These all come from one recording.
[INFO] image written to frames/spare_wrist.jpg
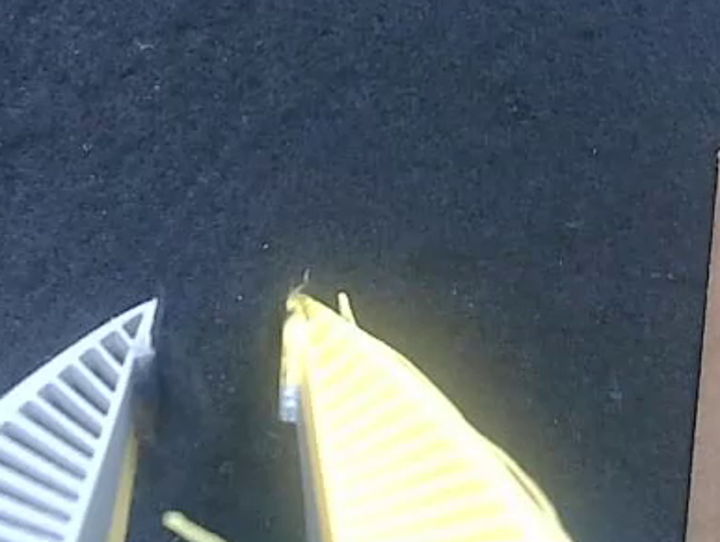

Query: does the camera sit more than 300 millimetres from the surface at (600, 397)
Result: No
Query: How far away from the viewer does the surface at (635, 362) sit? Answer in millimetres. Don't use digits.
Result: Two hundred twenty-three millimetres
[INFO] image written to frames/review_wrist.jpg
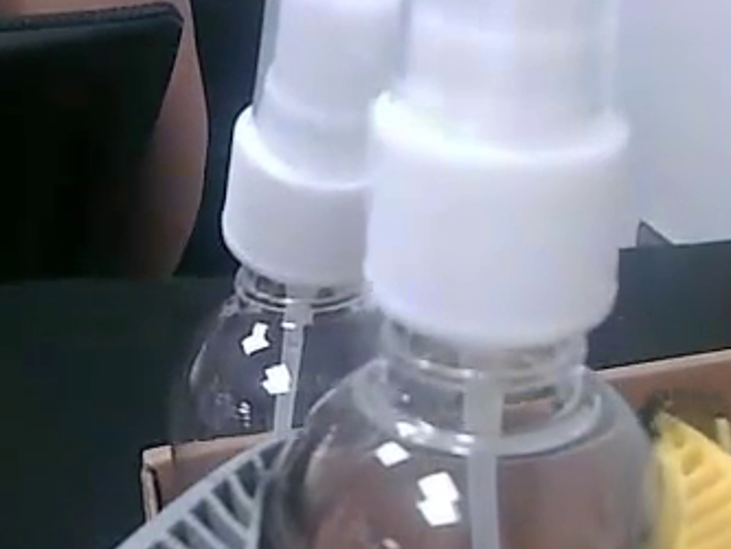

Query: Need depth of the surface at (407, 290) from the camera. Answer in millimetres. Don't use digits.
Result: Ninety-one millimetres
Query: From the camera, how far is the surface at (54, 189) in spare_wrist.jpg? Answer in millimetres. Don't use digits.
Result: One hundred eighty millimetres
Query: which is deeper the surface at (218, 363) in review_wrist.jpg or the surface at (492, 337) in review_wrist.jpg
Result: The surface at (218, 363) in review_wrist.jpg
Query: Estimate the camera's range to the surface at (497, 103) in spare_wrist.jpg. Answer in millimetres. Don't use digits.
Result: Two hundred thirty-five millimetres
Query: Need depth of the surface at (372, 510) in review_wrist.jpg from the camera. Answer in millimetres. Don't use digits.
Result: Ninety-six millimetres
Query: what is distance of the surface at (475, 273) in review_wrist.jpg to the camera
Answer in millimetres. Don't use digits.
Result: Eighty-seven millimetres
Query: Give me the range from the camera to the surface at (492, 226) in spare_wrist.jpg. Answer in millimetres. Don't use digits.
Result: Two hundred twenty-one millimetres
